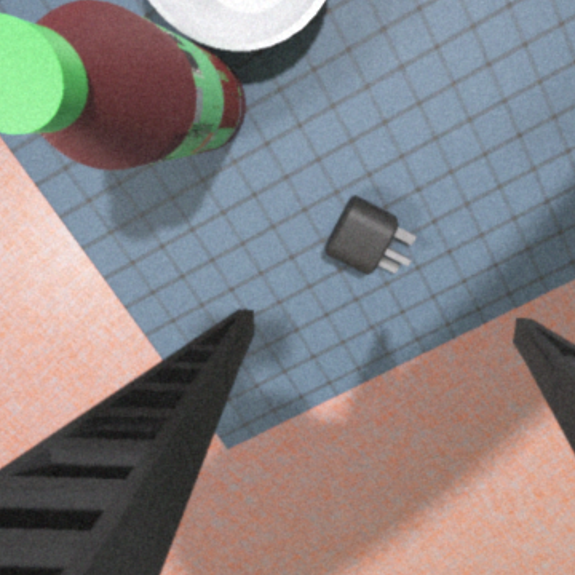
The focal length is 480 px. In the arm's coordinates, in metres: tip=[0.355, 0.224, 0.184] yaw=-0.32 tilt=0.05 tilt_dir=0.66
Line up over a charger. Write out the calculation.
Charger: pixel (366, 237)
Spot straight below the gripper: (364, 226)
Gap right in the image ≈ 0.002 m
Gap up in the image ≈ -0.007 m
Image right, in the arm's axes = (cos(yaw), sin(yaw)) = (cos(-0.32), sin(-0.32)) = (0.949, -0.315)
Image up, in the arm's axes = (-sin(yaw), cos(yaw)) = (0.315, 0.949)
Move = gap right × image right + gap up × image up = 0.002 × (0.949, -0.315) + (-0.007) × (0.315, 0.949) = (0.000, -0.007) m
Goal = tip + move = (0.355, 0.224) + (0.000, -0.007) = (0.355, 0.217) m
Length of the move = √(0.000² + (-0.007)²) = 0.007 m
Lined up before moving (within 0.02 m)? 0.007 < 0.02, so yes
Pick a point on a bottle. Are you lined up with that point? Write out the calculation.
Bottle: pixel (109, 85)
Spot straight below the gripper: (364, 226)
Gap right in the image ≈ -0.088 m
Gap up in the image ≈ 0.068 m
Image right, in the arm's axes = (cos(yaw), sin(yaw)) = (cos(-0.32), sin(-0.32)) = (0.949, -0.315)
Image up, in the arm's axes = (-sin(yaw), cos(yaw)) = (0.315, 0.949)
Move = gap right × image right + gap up × image up = -0.088 × (0.949, -0.315) + 0.068 × (0.315, 0.949) = (-0.062, 0.092) m
Goal = tip + move = (0.355, 0.224) + (-0.062, 0.092) = (0.293, 0.316) m
Length of the move = √((-0.062)² + 0.092²) = 0.111 m
Lined up (within 0.02 m)? 0.111 ≥ 0.02, so no
